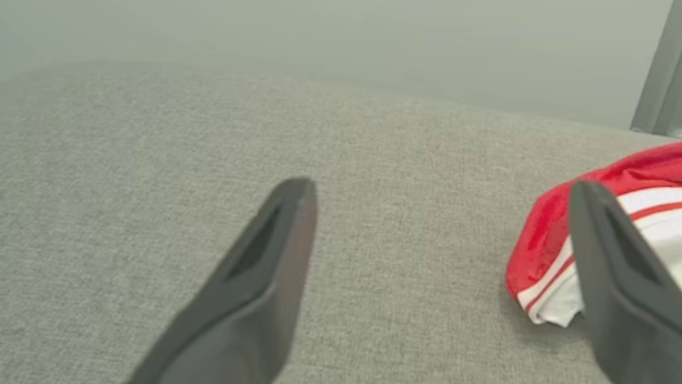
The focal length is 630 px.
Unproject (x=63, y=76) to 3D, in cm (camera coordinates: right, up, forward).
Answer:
(-17.9, 7.6, 42.9)

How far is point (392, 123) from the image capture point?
16.57 inches

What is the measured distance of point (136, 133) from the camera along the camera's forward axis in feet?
1.233

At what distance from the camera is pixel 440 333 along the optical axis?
263mm

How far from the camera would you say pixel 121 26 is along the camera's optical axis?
0.731 meters

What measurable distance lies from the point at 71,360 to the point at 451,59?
545 millimetres

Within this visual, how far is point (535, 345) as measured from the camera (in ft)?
0.857

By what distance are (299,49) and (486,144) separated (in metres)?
0.366

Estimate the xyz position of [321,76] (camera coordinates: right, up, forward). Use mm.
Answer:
(-20, 134, 727)

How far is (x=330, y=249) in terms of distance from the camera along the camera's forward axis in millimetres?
304

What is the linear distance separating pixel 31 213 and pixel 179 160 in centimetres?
7.7

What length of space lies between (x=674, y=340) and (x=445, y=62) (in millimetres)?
651

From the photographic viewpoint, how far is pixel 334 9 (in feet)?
2.257

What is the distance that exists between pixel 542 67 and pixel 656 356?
25.94 inches

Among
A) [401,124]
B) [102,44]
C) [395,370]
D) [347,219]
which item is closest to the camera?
[395,370]

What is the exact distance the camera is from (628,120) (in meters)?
0.703

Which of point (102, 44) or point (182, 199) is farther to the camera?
point (102, 44)

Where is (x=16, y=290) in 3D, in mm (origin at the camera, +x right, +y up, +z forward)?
(-132, -40, 275)

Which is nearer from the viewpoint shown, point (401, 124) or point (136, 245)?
point (136, 245)

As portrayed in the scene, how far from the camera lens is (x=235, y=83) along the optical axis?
449 millimetres

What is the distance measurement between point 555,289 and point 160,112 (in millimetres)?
263

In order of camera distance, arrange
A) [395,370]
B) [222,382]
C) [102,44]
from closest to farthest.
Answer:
1. [222,382]
2. [395,370]
3. [102,44]

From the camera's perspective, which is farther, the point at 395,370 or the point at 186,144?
the point at 186,144
